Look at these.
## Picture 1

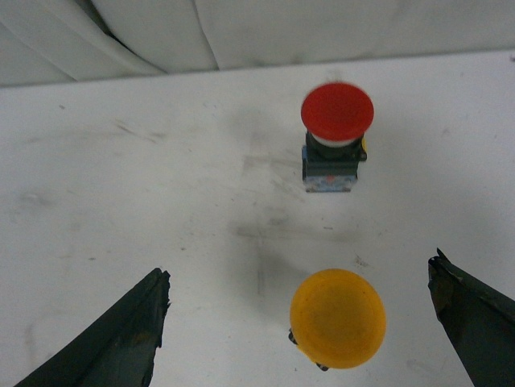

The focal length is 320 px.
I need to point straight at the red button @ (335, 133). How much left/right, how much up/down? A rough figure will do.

Right by 3 cm and up by 2 cm.

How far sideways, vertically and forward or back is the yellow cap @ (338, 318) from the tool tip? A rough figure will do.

Right by 2 cm, down by 4 cm and forward by 1 cm.

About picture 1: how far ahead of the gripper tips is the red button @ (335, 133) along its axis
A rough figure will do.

8 cm.

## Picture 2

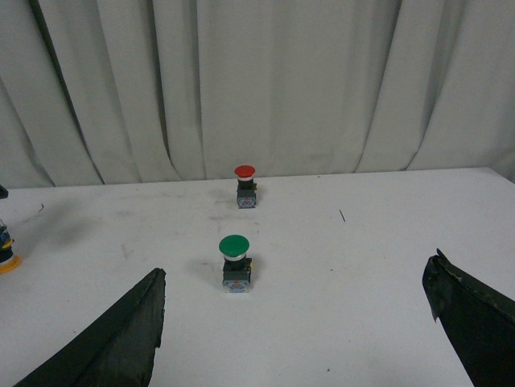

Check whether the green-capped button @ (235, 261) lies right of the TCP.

Nope.

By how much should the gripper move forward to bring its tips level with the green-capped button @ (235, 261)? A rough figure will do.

23 cm.

